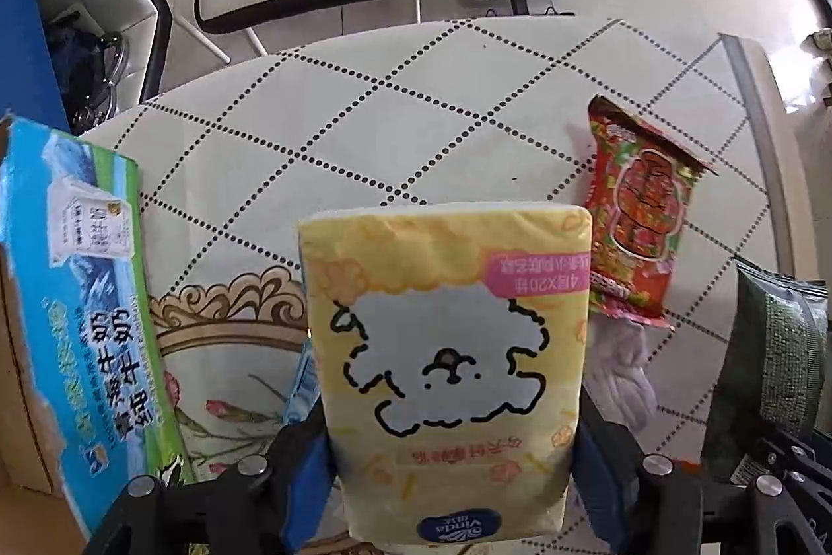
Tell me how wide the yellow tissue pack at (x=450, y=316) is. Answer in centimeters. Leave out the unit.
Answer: 5.7
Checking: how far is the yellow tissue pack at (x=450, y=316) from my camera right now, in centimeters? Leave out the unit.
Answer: 7.8
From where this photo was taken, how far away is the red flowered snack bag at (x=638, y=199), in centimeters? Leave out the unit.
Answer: 19.0
